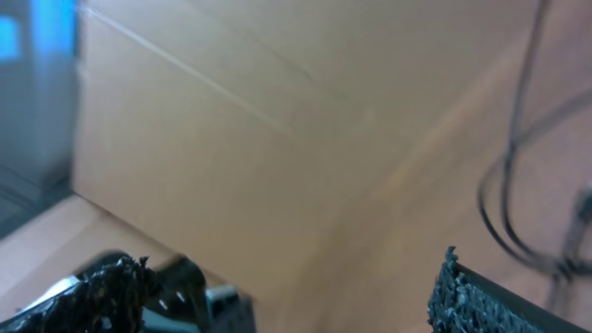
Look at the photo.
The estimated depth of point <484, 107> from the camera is 0.460m.
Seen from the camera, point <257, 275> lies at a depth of 1.006m.
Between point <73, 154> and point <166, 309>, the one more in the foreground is point <166, 309>.
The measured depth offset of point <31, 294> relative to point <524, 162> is 0.513m.
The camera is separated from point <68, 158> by 0.957m.
